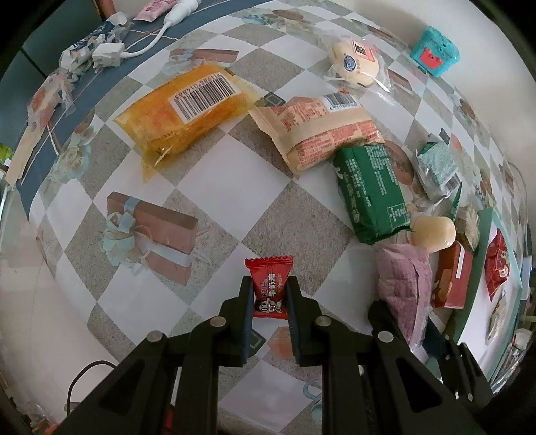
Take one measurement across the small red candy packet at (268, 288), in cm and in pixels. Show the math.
Physical span ~ 3.5 cm
Edges: (268, 257), (268, 317)
Span in the image = 317 - 257 = 60 px
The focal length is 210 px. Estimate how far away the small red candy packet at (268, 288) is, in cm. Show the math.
Distance from the camera = focal length * physical span / span in the image = 210 * 3.5 / 60 = 12.2 cm
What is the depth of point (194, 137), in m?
0.141
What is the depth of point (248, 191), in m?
0.152
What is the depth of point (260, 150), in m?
0.157
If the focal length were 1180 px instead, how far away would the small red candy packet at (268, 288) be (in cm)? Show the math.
Distance from the camera = focal length * physical span / span in the image = 1180 * 3.5 / 60 = 68.8 cm
